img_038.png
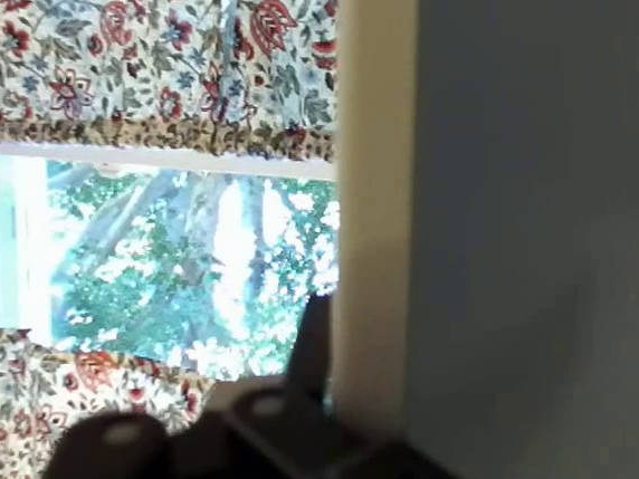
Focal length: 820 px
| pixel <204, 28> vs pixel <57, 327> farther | Pixel <57, 327>. |
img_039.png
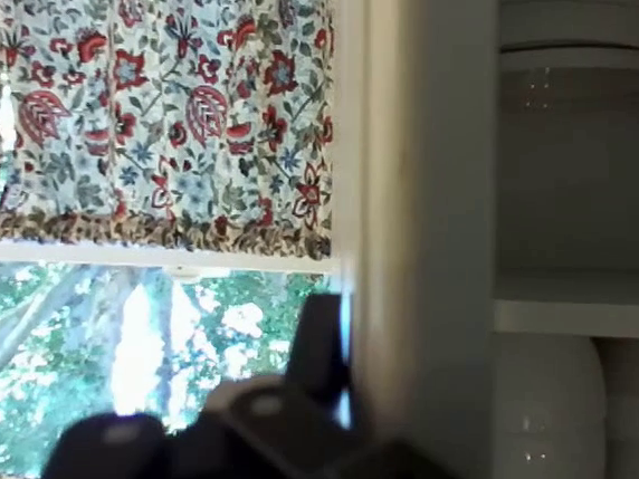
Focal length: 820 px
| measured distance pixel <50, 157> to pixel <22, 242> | 0.101 m. |
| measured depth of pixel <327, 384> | 0.129 m. |
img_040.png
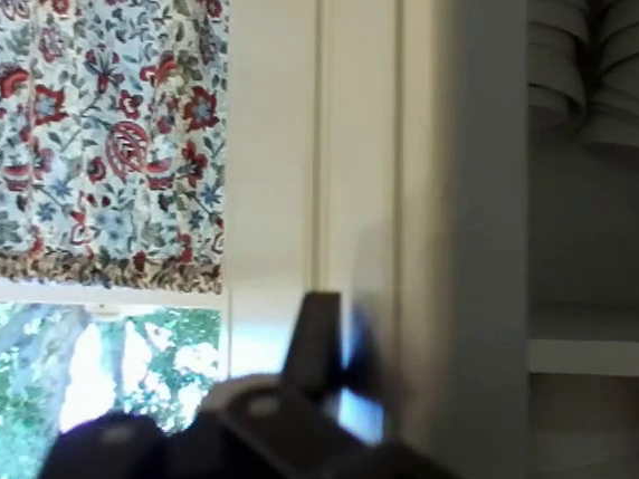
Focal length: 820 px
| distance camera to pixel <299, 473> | 0.099 m. |
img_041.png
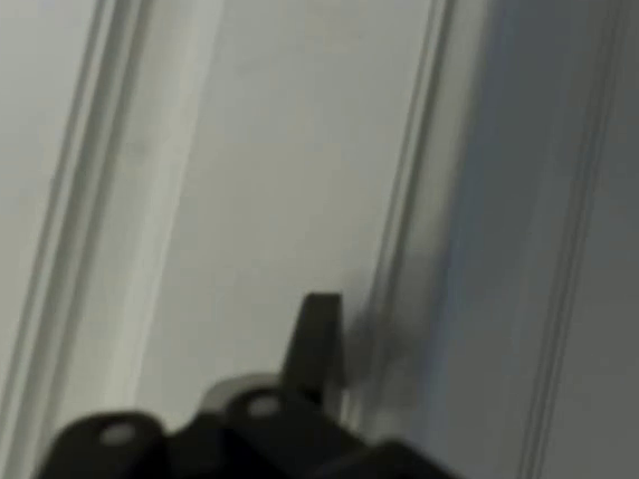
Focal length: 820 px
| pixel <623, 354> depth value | 0.391 m. |
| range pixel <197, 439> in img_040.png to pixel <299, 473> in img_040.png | 0.024 m. |
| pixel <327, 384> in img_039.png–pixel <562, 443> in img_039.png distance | 0.443 m. |
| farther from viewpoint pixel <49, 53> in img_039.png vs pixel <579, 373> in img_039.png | Pixel <49, 53> in img_039.png. |
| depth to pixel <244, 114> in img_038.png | 0.892 m. |
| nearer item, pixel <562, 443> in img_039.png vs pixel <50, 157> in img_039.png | Pixel <562, 443> in img_039.png. |
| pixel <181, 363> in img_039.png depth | 0.948 m. |
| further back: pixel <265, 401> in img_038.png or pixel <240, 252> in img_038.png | Pixel <240, 252> in img_038.png. |
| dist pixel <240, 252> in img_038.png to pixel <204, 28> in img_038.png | 0.269 m. |
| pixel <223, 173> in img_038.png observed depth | 0.974 m. |
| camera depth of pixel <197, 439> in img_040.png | 0.119 m. |
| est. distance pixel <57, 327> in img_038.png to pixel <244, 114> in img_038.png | 0.535 m. |
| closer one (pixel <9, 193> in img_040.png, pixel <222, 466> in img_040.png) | Pixel <222, 466> in img_040.png. |
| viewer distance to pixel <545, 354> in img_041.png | 0.381 m. |
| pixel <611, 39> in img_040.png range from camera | 0.569 m. |
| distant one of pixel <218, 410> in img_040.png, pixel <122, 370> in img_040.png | Pixel <122, 370> in img_040.png. |
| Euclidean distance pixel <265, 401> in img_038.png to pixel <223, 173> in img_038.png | 0.868 m. |
